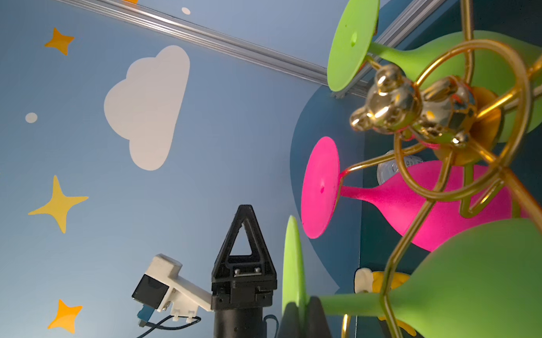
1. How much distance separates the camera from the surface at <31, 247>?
Approx. 581 millimeters
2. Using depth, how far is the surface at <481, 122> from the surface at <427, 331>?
Approx. 84 millimeters
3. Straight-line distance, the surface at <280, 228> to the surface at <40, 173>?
Approx. 532 millimeters
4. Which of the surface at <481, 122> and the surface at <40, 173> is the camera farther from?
The surface at <40, 173>
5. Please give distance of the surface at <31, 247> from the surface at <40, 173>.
Approx. 140 millimeters
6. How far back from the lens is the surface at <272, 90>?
Approx. 753 millimeters
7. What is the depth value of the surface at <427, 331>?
Approx. 102 millimeters
